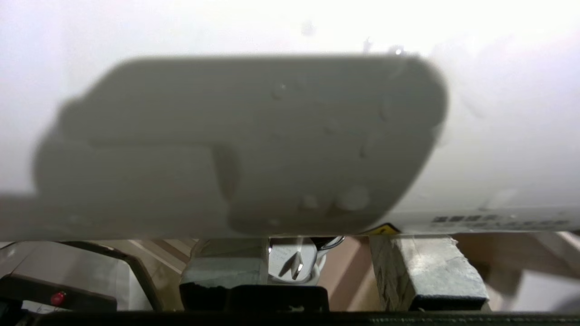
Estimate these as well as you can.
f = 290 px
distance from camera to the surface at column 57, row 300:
0.661m
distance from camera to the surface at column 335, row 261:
0.852m
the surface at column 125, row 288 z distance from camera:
0.702m
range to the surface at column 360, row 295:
0.741m
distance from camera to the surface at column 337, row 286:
0.834m
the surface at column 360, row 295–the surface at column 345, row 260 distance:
0.130m
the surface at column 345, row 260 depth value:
0.859m
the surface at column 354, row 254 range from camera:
0.866m
